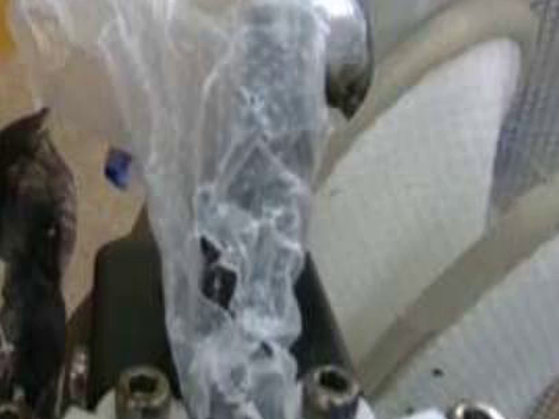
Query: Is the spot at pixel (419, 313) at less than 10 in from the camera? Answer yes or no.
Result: Yes
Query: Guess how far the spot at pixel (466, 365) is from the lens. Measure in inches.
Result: 6 in
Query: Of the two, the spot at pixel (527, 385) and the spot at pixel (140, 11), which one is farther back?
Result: The spot at pixel (527, 385)
